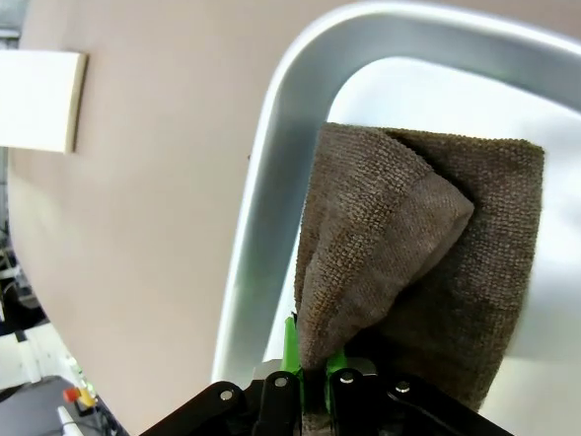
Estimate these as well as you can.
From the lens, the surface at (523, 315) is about 11.3 cm away.
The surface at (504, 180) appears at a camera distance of 10.2 cm.
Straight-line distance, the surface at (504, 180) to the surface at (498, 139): 2.0 cm.
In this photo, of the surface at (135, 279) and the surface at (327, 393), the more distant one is the surface at (135, 279).
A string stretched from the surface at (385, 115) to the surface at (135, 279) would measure 23.4 cm.
